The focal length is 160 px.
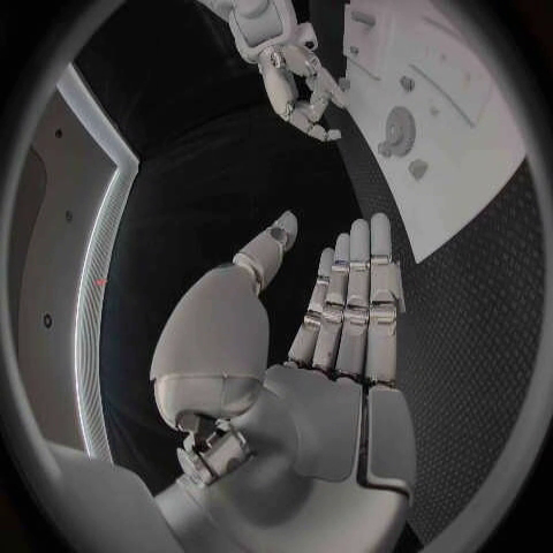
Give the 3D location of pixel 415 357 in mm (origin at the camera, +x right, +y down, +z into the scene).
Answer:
(230, 107, 194)

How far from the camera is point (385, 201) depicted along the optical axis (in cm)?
23.8

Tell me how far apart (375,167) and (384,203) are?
6.2 cm

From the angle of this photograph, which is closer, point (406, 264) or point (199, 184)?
point (406, 264)

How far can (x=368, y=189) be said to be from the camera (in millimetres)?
279

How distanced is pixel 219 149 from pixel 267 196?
0.621m

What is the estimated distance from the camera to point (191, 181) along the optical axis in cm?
104.1

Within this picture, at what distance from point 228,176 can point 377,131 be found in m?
0.972

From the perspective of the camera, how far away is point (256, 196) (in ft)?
2.874

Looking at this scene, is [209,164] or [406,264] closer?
[406,264]

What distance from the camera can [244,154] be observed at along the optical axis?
0.959 metres

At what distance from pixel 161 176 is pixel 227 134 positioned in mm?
747

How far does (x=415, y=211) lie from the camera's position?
0.172 metres

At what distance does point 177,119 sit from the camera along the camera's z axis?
3.461ft

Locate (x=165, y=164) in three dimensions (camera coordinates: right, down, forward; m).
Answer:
(-1.156, -0.935, 1.207)

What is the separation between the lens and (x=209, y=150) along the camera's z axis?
1064 mm

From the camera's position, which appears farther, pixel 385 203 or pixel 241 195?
pixel 241 195

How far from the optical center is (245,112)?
106.3 cm

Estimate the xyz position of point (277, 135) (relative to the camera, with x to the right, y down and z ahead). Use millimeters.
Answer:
(-11, -798, 934)

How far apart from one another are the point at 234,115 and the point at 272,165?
0.712 m
